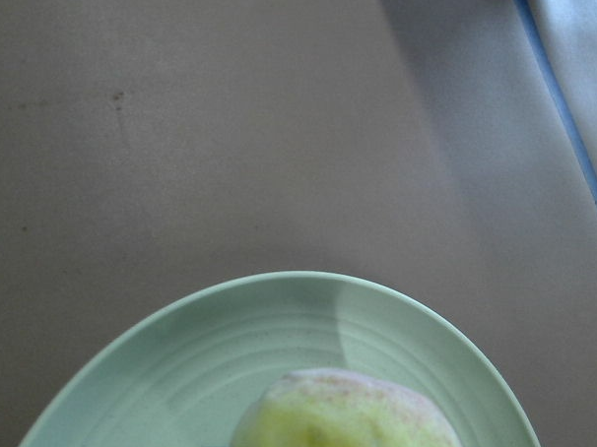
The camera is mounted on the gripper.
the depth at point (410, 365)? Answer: 21.4 cm
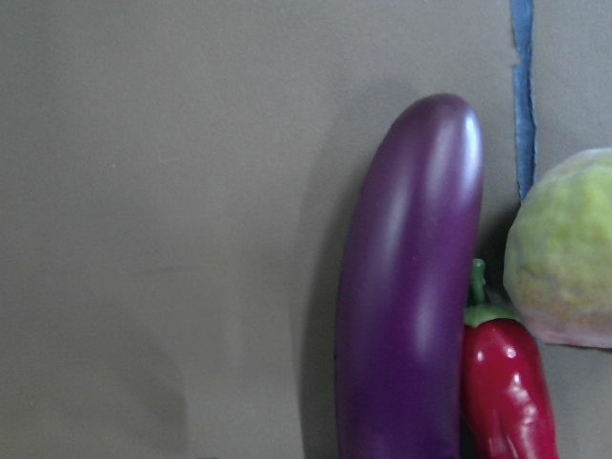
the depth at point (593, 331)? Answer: 13.1 cm
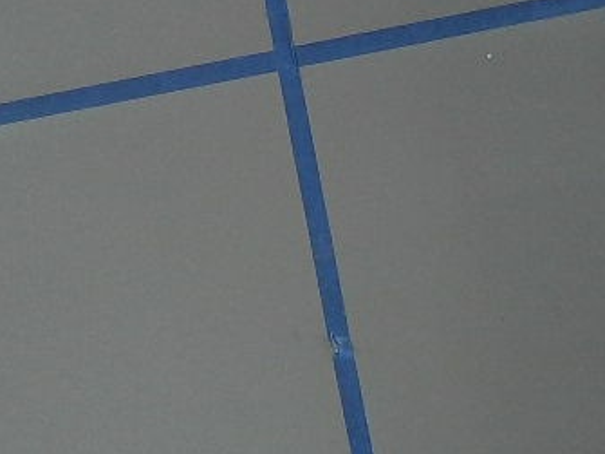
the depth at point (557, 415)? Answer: 38.5 cm
